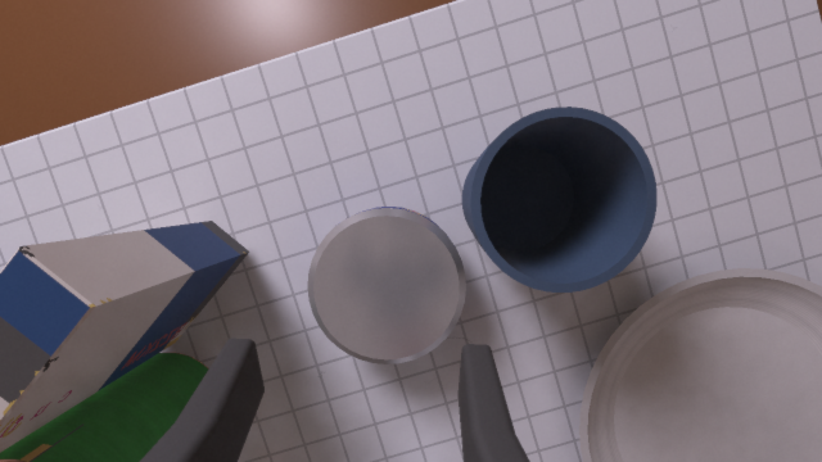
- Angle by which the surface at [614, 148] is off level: 88°
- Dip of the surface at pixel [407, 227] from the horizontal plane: 1°
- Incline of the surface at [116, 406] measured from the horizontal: 90°
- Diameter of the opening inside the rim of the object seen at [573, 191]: 7.0 centimeters
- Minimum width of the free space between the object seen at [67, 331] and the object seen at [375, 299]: 4.2 centimeters
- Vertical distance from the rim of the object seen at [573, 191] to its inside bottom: 7.7 centimeters
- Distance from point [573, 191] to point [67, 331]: 24.4 centimeters
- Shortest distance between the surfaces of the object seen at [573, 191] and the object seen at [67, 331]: 12.5 centimeters
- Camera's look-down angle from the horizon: 85°
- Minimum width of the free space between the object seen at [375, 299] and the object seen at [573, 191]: 1.1 centimeters
